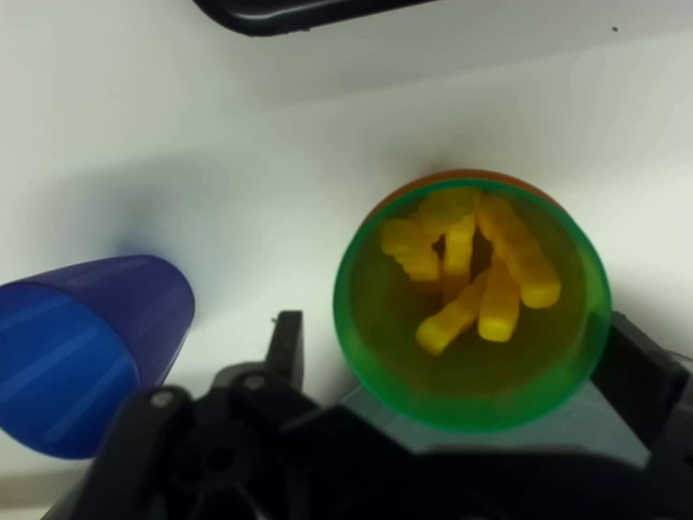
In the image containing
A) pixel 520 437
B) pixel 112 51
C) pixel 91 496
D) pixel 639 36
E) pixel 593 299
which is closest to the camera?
pixel 91 496

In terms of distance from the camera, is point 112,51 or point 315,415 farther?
point 112,51

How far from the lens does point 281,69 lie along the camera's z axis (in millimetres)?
236

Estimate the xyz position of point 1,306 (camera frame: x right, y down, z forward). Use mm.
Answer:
(-142, 19, 216)

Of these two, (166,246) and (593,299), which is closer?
(593,299)

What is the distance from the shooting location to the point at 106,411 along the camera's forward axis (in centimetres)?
24.7

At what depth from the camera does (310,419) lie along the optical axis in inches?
3.75

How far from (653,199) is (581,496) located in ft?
0.607

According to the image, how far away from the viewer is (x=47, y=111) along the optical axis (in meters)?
0.260

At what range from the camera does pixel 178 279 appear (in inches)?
10.64

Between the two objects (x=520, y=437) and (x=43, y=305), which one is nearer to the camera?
(x=43, y=305)

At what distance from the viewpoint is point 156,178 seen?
26.2 cm

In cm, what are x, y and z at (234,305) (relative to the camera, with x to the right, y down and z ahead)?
(-5.9, 2.4, 27.9)

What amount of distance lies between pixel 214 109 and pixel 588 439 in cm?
24.4

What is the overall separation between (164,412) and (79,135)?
207 mm

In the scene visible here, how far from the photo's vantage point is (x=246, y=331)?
11.13 inches

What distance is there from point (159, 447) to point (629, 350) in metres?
0.115

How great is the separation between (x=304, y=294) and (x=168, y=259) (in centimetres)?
7.4

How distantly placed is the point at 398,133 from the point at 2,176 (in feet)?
0.680

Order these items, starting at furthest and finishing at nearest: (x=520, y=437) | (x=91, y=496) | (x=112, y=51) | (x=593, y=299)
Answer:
(x=520, y=437), (x=112, y=51), (x=593, y=299), (x=91, y=496)

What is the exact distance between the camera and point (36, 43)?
0.819ft

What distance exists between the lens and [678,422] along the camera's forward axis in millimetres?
94

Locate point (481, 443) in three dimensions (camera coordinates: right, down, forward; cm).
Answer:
(6.9, 9.4, 27.2)
